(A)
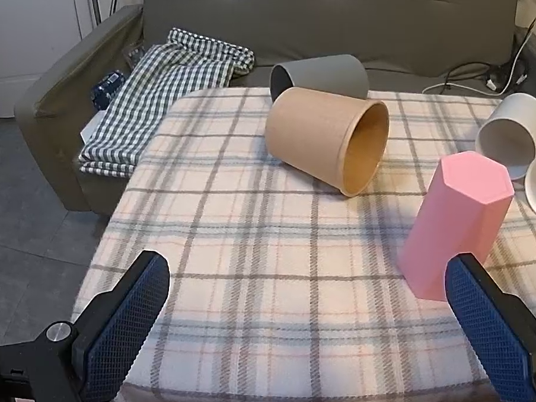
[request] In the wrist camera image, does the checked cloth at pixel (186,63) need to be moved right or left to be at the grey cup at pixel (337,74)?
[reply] right
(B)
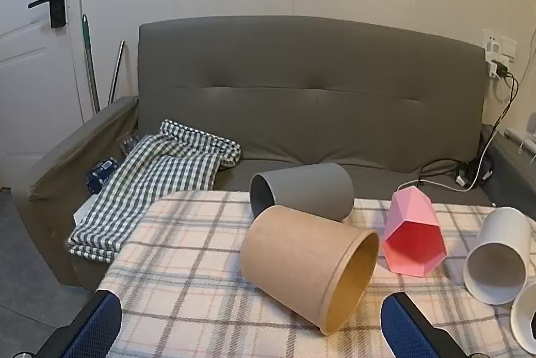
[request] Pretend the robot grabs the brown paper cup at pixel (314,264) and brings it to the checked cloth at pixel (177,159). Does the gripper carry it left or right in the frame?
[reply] left
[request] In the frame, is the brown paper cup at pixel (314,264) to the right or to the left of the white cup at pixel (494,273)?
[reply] left
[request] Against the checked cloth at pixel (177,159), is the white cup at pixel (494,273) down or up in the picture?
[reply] down
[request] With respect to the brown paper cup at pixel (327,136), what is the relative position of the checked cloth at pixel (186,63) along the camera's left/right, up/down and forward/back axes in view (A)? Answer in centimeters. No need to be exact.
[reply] 33 cm to the left / 23 cm up / 63 cm forward
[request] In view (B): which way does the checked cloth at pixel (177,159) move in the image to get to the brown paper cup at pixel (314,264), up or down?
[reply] down
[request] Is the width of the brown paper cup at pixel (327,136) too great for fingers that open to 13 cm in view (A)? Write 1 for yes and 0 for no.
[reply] 0
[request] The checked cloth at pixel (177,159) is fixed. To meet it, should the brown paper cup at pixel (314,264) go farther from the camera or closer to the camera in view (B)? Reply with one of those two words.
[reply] farther
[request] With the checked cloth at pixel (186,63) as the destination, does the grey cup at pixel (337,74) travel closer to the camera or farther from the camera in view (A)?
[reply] farther
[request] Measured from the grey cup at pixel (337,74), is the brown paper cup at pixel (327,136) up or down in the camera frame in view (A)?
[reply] down
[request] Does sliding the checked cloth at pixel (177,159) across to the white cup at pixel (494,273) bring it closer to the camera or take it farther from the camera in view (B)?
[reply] closer
